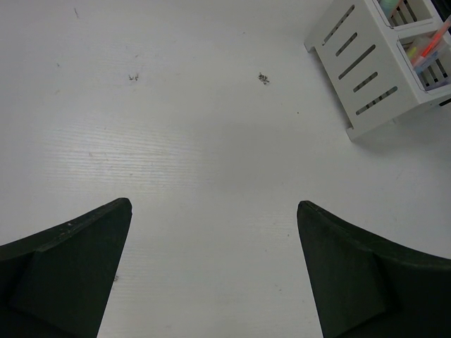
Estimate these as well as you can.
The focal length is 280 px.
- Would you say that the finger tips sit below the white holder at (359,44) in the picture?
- Yes.
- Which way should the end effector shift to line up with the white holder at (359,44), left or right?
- Right, I think.
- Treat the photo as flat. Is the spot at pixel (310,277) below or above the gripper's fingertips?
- In the photo, the spot at pixel (310,277) is below the gripper's fingertips.
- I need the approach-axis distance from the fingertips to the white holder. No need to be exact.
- About 291 millimeters.
